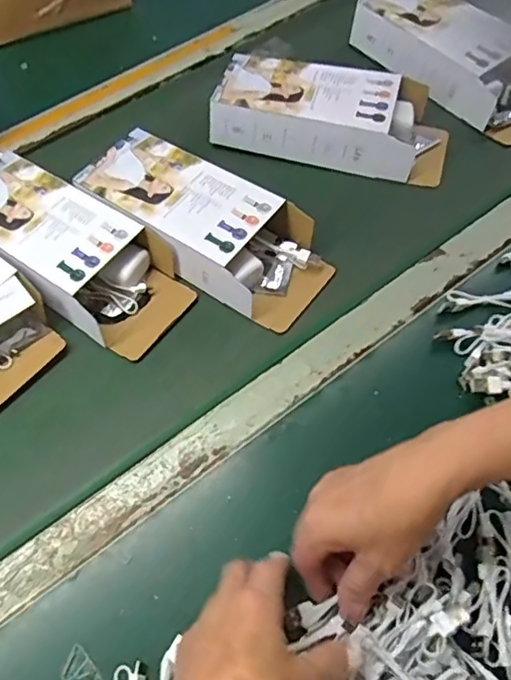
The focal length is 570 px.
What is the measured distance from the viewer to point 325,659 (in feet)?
1.03

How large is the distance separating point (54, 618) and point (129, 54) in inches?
32.21

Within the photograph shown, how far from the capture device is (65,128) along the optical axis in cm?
66.7

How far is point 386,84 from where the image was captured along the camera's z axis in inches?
24.78

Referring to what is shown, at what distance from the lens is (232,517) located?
0.42 meters

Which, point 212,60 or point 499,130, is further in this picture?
point 212,60

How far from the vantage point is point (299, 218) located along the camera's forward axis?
545 millimetres

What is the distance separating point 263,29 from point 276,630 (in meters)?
0.73

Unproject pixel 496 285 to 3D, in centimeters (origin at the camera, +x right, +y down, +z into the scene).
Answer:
(21.8, -4.7, 53.6)

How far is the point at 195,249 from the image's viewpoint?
0.51 metres

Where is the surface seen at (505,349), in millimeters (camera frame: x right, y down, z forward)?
(205, 9, 482)

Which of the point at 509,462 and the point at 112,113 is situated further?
the point at 112,113

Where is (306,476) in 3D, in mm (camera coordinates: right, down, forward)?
(38, 108, 441)

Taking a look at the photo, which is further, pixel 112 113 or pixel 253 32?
pixel 253 32

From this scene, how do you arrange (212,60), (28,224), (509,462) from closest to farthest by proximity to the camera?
(509,462)
(28,224)
(212,60)

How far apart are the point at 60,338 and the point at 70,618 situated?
0.24m

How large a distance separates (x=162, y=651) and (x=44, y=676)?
0.08m

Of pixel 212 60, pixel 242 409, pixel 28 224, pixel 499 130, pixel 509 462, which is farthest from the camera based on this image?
pixel 212 60

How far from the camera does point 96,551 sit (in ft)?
1.34

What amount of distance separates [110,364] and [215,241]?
14.8 cm

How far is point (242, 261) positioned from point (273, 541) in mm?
253

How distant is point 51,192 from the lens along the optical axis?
0.55 meters

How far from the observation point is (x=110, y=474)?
446mm
